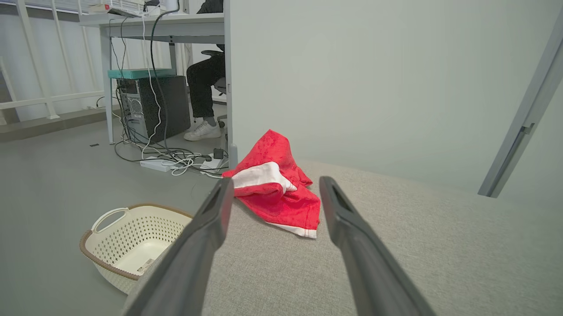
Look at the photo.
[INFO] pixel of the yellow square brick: Yellow square brick not visible.
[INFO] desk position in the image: (167, 23)
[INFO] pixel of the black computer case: (154, 105)
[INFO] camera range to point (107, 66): 124.4 centimeters.
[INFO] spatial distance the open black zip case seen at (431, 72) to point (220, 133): No open black zip case in this image.
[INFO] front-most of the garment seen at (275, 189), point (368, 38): The garment seen at (275, 189).
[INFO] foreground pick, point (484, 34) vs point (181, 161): Point (484, 34).
